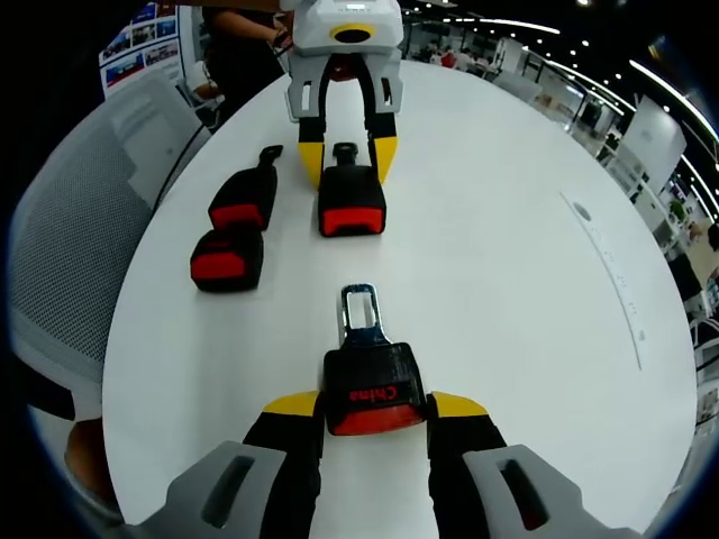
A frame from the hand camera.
(1) please estimate depth for pixel (351,308)
Answer in millimeters. Roughly is fine. Don't use digits.
Solution: one hundred fifty-six millimetres
(2) Find the depth of pixel (546,213). Answer in millimeters. Roughly is fine. Don't use digits.
Solution: two hundred thirty-eight millimetres
(3) Measure how far pixel (175,336) and pixel (412,346) are from each other. Answer in millimeters. Roughly is fine. Don't use digits.
Solution: one hundred seventy-five millimetres
(4) Where along the depth axis is pixel (175,336), counting from the camera? Answer in millimeters. Roughly is fine. Don't use digits.
Solution: one hundred thirty-five millimetres
(5) Is pixel (348,113) more than 700 millimetres from where the picture was taken?
Solution: no
